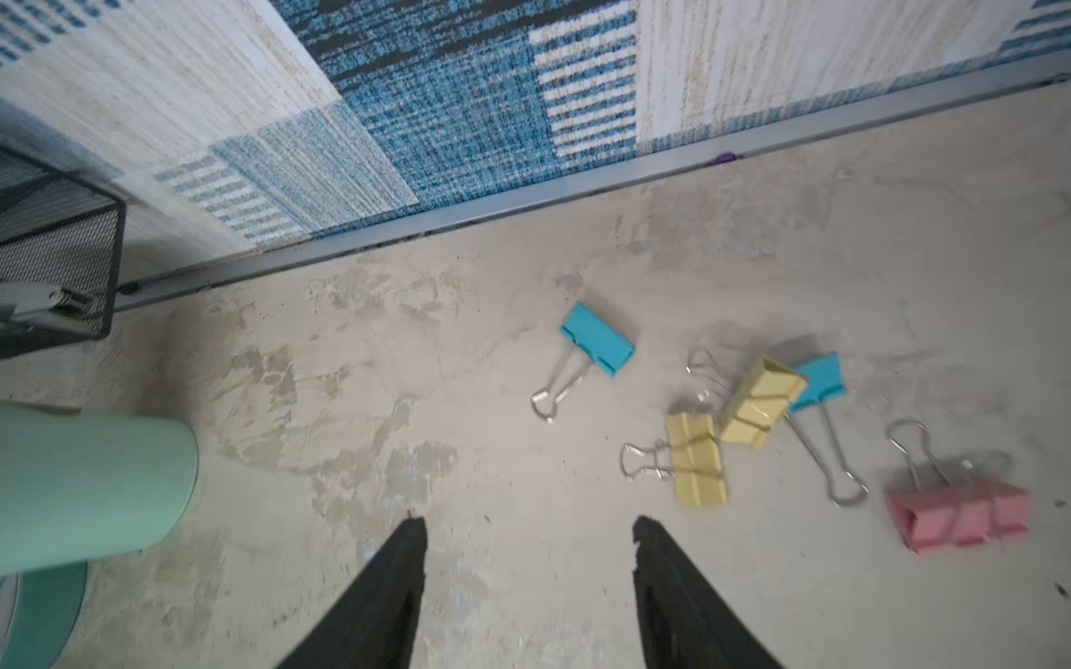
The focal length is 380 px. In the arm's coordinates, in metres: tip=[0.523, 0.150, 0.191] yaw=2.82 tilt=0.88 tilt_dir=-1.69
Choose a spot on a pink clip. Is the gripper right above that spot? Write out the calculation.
Pink clip: pixel (959, 515)
Where the gripper would land: (594, 517)
Gap right in the image ~ 0.184 m
Gap up in the image ~ 0.004 m
Image right, in the arm's axes = (cos(yaw), sin(yaw)) = (cos(2.82), sin(2.82)) = (-0.949, 0.316)
Image up, in the arm's axes = (-sin(yaw), cos(yaw)) = (-0.316, -0.949)
Move = gap right * image right + gap up * image up = 0.184 * (-0.949, 0.316) + 0.004 * (-0.316, -0.949) = (-0.176, 0.054) m
Goal = tip + move = (0.523, 0.150) + (-0.176, 0.054) = (0.347, 0.204) m
Length of the move = sqrt((-0.176)**2 + 0.054**2) = 0.184 m
Lined up (within 0.02 m)? 0.184 >= 0.02, so no
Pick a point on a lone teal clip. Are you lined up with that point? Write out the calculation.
Lone teal clip: pixel (597, 342)
Where the gripper would land: (594, 517)
Gap right in the image ~ 0.010 m
Gap up in the image ~ 0.106 m
Image right, in the arm's axes = (cos(yaw), sin(yaw)) = (cos(2.82), sin(2.82)) = (-0.949, 0.316)
Image up, in the arm's axes = (-sin(yaw), cos(yaw)) = (-0.316, -0.949)
Move = gap right * image right + gap up * image up = 0.010 * (-0.949, 0.316) + 0.106 * (-0.316, -0.949) = (-0.043, -0.097) m
Goal = tip + move = (0.523, 0.150) + (-0.043, -0.097) = (0.480, 0.053) m
Length of the move = sqrt((-0.043)**2 + (-0.097)**2) = 0.106 m
Lined up (within 0.02 m)? 0.106 >= 0.02, so no
